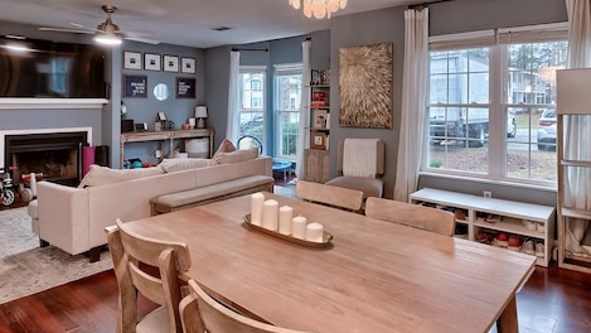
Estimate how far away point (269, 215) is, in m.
1.921
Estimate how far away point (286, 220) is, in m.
1.869
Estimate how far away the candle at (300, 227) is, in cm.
179.3
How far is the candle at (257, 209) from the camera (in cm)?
198.4
